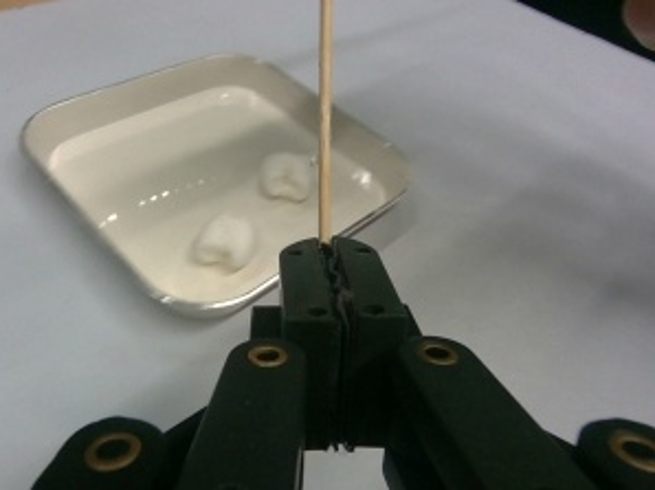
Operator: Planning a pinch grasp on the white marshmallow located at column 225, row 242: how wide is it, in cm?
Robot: It measures about 2.5 cm.
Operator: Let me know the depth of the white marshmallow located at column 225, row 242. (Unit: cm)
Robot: Around 21.3 cm.
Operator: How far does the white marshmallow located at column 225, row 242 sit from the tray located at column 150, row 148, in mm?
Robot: Just about 79 mm.
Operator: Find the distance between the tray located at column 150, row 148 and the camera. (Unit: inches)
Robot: 9.9 in.
